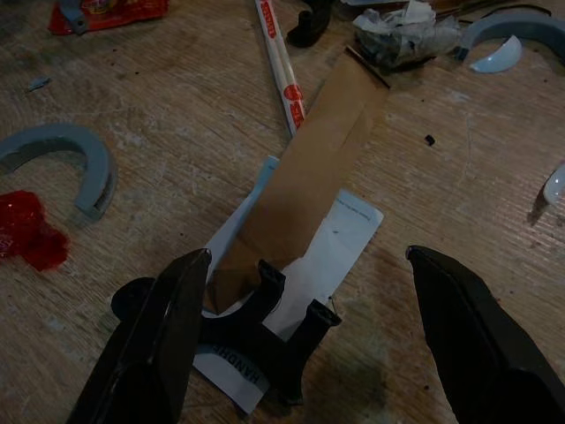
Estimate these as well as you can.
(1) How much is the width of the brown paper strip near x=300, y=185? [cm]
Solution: Maybe 2.6 cm.
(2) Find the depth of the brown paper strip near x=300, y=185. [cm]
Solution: 13.9 cm or so.
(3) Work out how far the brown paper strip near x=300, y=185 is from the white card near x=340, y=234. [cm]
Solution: Roughly 2.4 cm in a straight line.
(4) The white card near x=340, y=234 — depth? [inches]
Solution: Around 5.3 in.
